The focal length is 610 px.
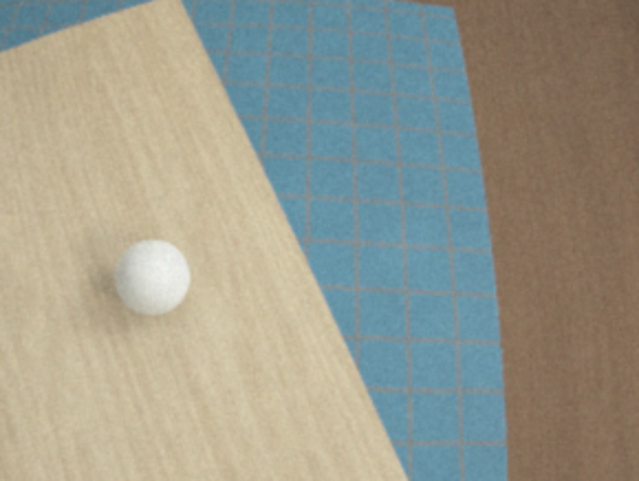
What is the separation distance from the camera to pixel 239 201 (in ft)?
1.189

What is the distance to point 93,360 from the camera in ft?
1.021

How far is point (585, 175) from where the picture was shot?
1464 millimetres

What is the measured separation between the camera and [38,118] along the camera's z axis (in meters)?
0.377

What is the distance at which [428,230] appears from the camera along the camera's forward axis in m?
0.370

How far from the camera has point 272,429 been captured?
30.6cm

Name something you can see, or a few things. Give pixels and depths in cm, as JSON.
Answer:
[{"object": "ball", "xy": [153, 276], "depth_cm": 29.6}]

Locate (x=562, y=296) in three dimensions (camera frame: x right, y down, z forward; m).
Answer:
(0.550, 0.118, 1.305)

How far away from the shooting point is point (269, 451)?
0.301 meters

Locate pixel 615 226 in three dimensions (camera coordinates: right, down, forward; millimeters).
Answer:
(738, -47, 1408)

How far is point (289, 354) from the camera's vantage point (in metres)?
0.325
